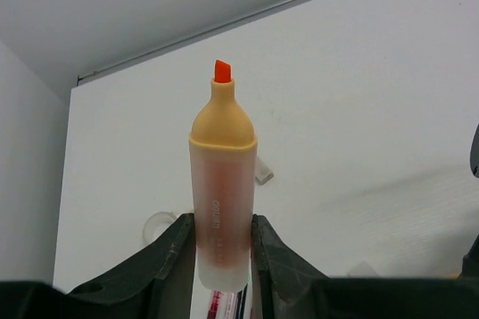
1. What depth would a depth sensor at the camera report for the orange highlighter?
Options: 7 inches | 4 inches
4 inches
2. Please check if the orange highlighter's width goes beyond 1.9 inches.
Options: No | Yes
No
